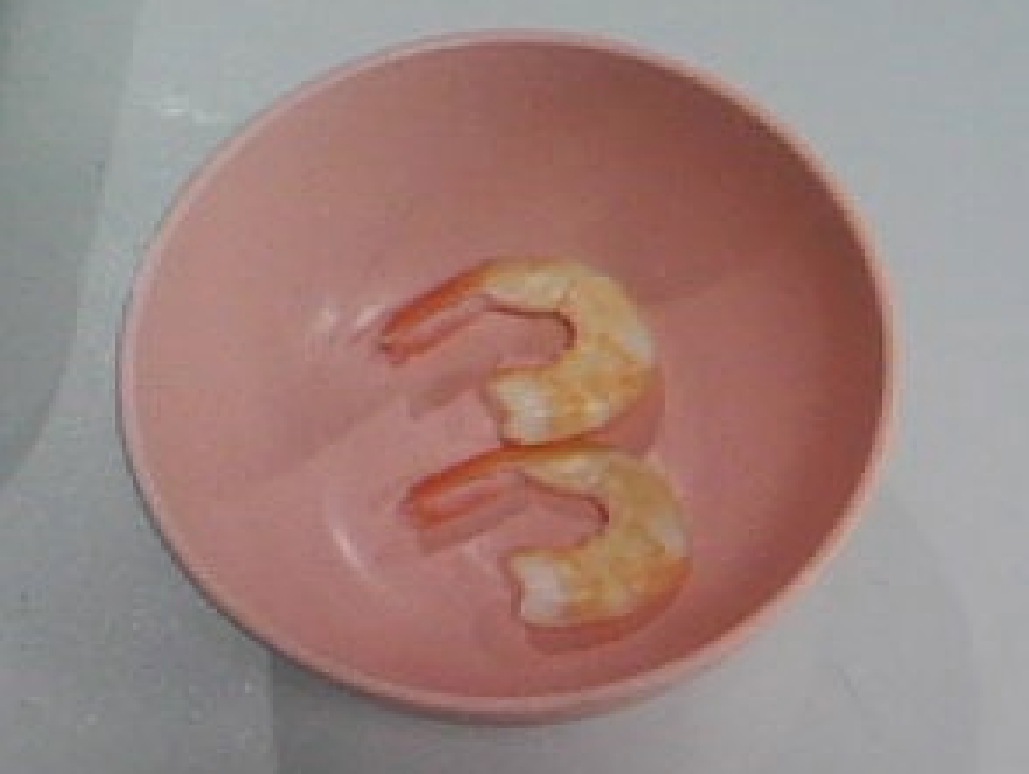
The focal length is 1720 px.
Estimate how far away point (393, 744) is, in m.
0.33
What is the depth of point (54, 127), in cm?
38.7
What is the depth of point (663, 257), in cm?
34.9
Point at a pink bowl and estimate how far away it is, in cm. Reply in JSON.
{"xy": [435, 159], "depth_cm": 34.0}
